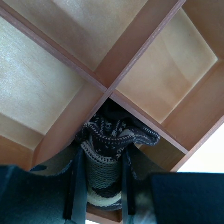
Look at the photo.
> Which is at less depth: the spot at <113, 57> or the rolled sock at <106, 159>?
the rolled sock at <106, 159>
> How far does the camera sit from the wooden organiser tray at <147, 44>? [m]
0.100 metres
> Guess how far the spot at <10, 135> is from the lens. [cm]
14.7 centimetres
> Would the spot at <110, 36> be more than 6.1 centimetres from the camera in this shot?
yep
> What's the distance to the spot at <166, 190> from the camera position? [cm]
3.1 centimetres
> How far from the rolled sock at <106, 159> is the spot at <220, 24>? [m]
0.122 metres
